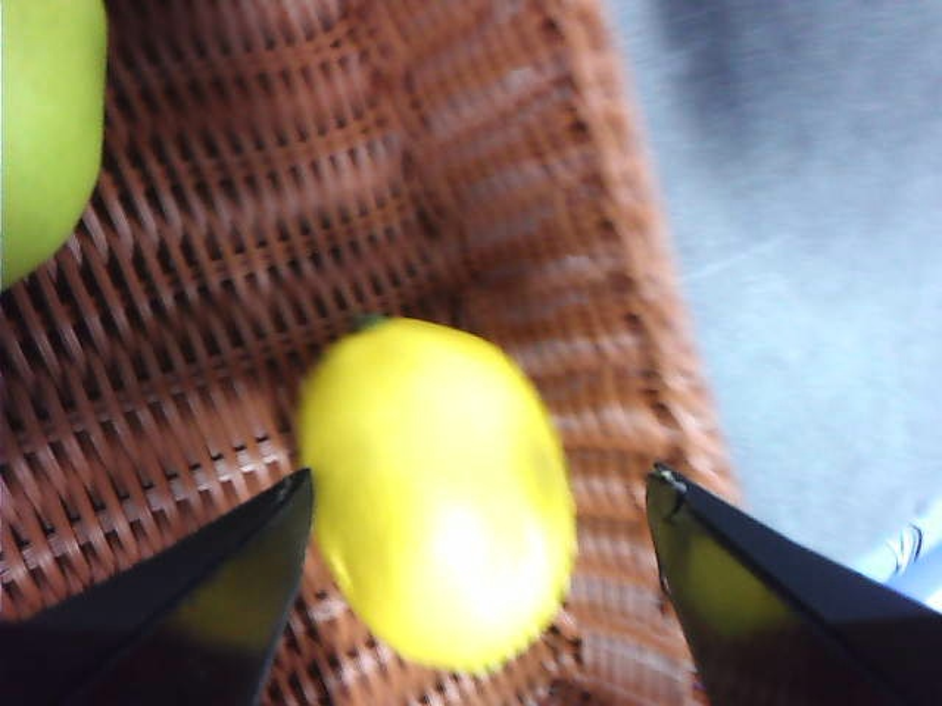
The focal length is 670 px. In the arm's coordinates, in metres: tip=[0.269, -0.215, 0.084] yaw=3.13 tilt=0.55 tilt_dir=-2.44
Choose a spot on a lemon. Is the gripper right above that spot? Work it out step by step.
Lemon: pixel (440, 494)
Spot straight below the gripper: (472, 506)
Offset right in the image ≈ -0.006 m
Offset up in the image ≈ 0.003 m
Image right, in the arm's axes = (cos(yaw), sin(yaw)) = (cos(3.13), sin(3.13)) = (-1.000, 0.012)
Image up, in the arm's axes = (-sin(yaw), cos(yaw)) = (-0.012, -1.000)
Move = offset right * image right + offset up * image up = -0.006 * (-1.000, 0.012) + 0.003 * (-0.012, -1.000) = (0.006, -0.003) m
Target = tip + move = (0.269, -0.215) + (0.006, -0.003) = (0.275, -0.218) m
Length of the move = sqrt(0.006^2 + (-0.003)^2) = 0.007 m
Lined up (within 0.02 m)? 0.007 < 0.02, so yes
